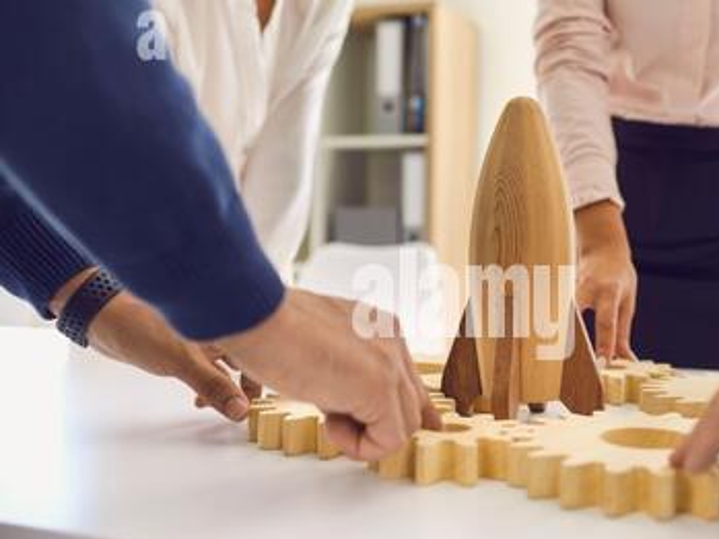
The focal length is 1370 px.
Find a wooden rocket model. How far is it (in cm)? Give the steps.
Position in the image: (528, 289)
Edge pixels: (511, 416), (520, 99)
Size in pixels = √((520 − 511)² + (416 − 99)²) = 317 px
Real size ≈ 27.4 cm
Depth = focal length × real size / size in pixels = 1370 × 27.4 / 317 = 118.4 cm
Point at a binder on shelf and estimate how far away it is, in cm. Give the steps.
Position in the image: (417, 73)
Edge pixels: (415, 130), (419, 15)
Size in pixels = √((419 − 415)² + (130 − 15)²) = 115 px
Real size ≈ 29.5 cm
Depth = focal length × real size / size in pixels = 1370 × 29.5 / 115 = 351.4 cm
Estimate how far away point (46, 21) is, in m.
0.898
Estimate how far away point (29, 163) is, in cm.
90.9
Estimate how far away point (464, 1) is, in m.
3.729
